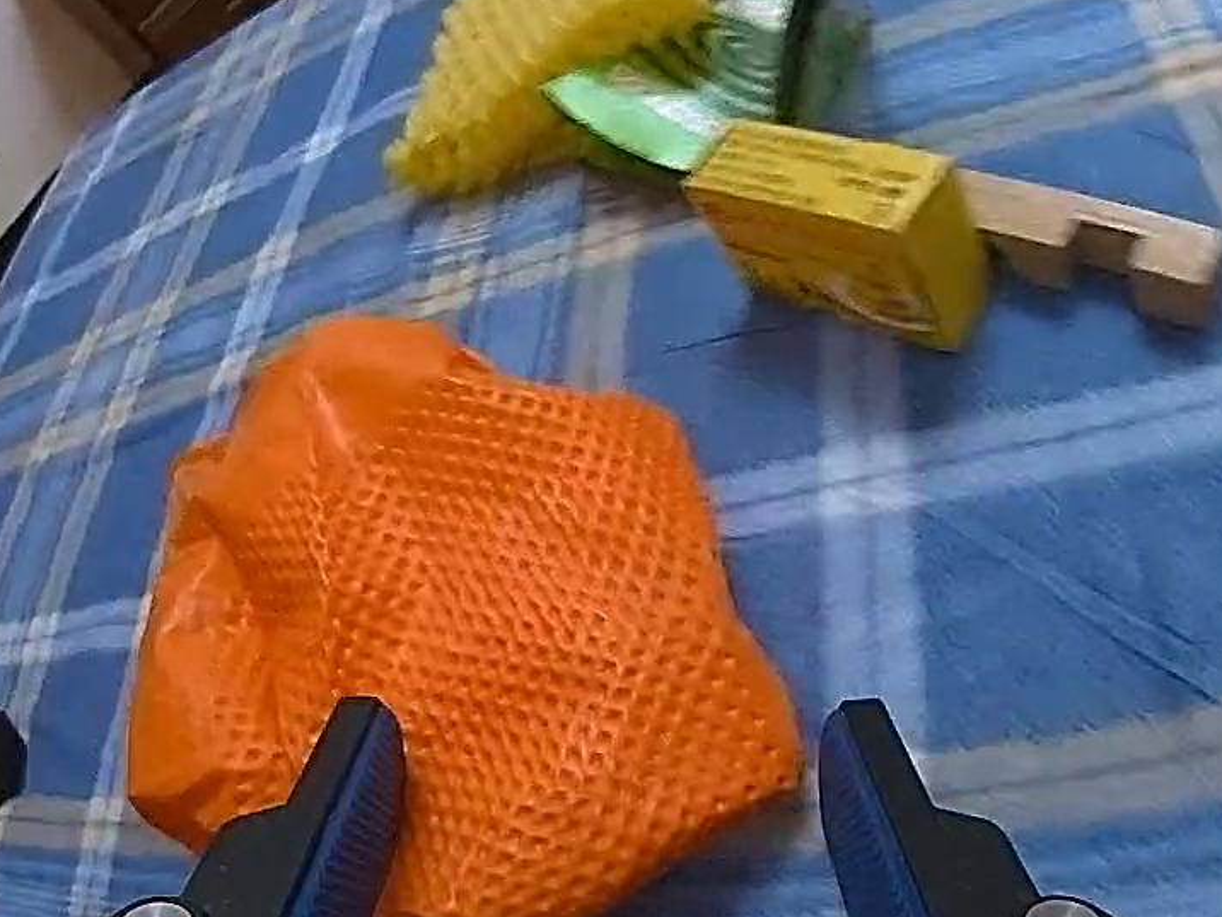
(1) Sliding the camera sideways to get the yellow carton @ (857, 226) out of the shot quickest, which way should it move, right or left?
Solution: Left.
(2) If a printed copy of the photo were rotated by 180 degrees once, where would the yellow carton @ (857, 226) be, right or left?
Solution: Left.
